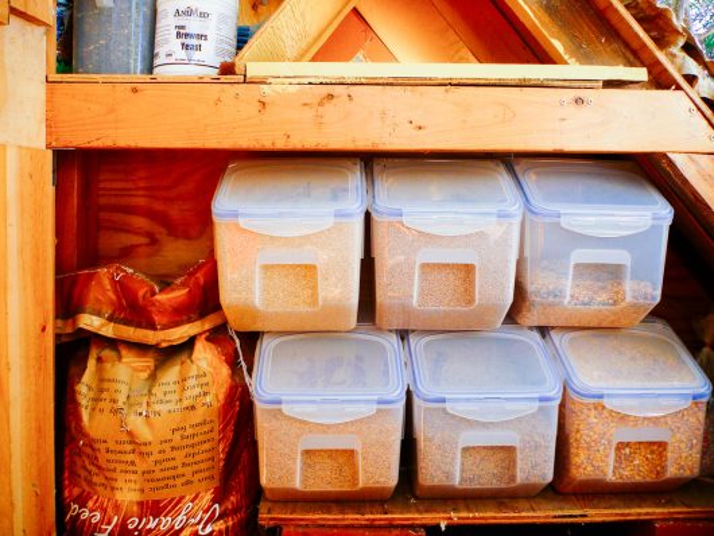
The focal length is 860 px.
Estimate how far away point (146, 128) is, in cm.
126.0
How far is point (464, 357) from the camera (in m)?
1.408
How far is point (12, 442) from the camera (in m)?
1.255
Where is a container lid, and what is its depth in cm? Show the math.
Pixel: (589, 189)
Endpoints: (519, 179), (668, 204)
Size in pixels = √((668 − 519)² + (204 − 179)²) = 151 px
Physical size ≈ 24.5 cm
Depth = focal length × physical size / size in pixels = 860 × 24.5 / 151 = 139.5 cm
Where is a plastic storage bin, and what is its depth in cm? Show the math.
Pixel: (290, 243)
Endpoints: (284, 330), (295, 159)
Size in pixels = √((295 − 284)² + (330 − 159)²) = 171 px
Physical size ≈ 26.2 cm
Depth = focal length × physical size / size in pixels = 860 × 26.2 / 171 = 131.8 cm
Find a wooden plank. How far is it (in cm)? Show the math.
Pixel: (437, 73)
Endpoints: (245, 70), (644, 73)
Size in pixels = √((644 − 245)² + (73 − 70)²) = 399 px
Physical size ≈ 58.8 cm
Depth = focal length × physical size / size in pixels = 860 × 58.8 / 399 = 126.7 cm
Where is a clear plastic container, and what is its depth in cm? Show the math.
Pixel: (628, 410)
Endpoints: (628, 329), (628, 490)
Size in pixels = 490 − 329 = 161 px
Physical size ≈ 25.8 cm
Depth = focal length × physical size / size in pixels = 860 × 25.8 / 161 = 137.8 cm
